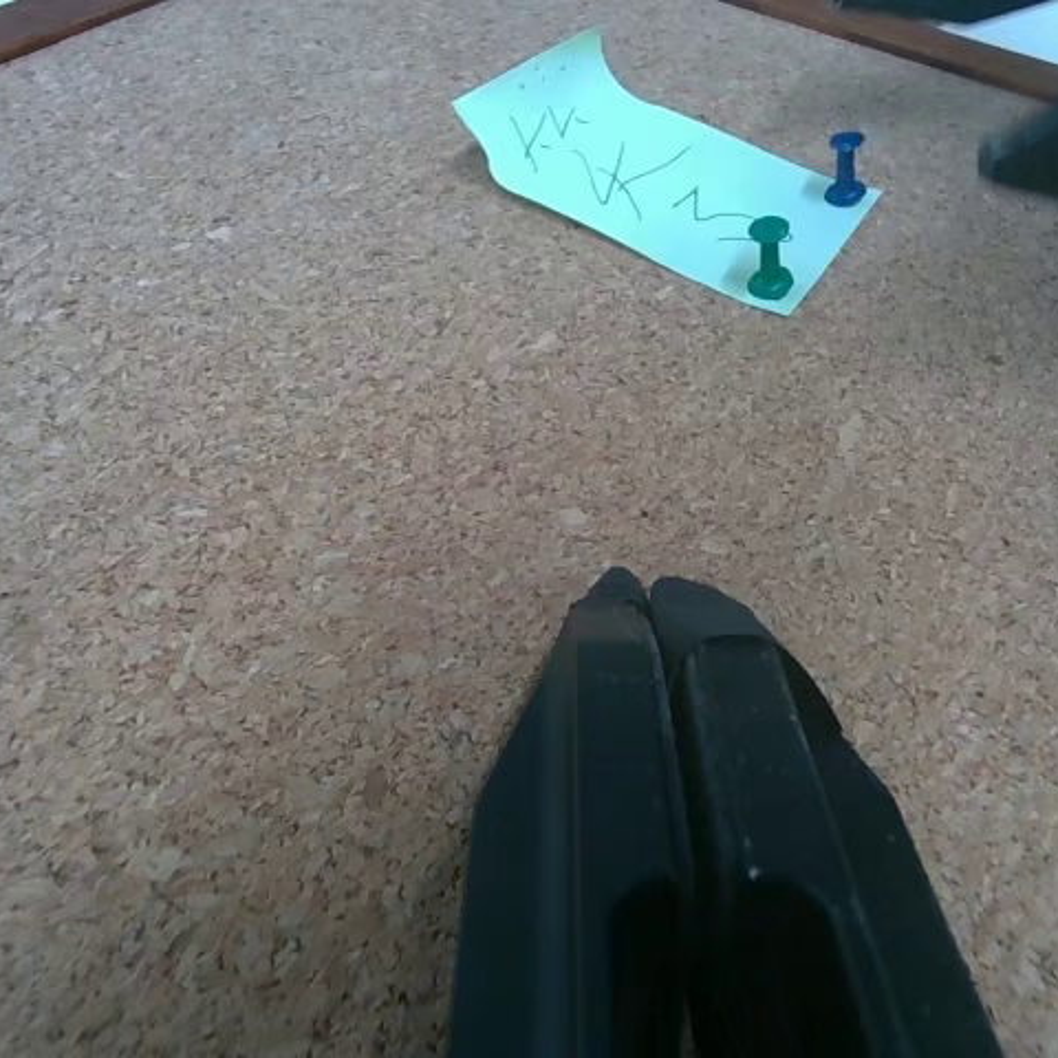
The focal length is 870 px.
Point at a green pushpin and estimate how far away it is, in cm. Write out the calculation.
Position in the image: (770, 281)
Opposite edges: (770, 217), (770, 298)
Apparent size = 298 - 217 = 81 px
Real size: about 1.4 cm
Depth = focal length * real size / apparent size = 870 * 1.4 / 81 = 15.0 cm
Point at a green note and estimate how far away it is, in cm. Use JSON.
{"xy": [668, 186], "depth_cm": 16.8}
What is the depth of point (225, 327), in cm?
13.3
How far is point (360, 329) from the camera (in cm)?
13.5
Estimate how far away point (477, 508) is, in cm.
11.5
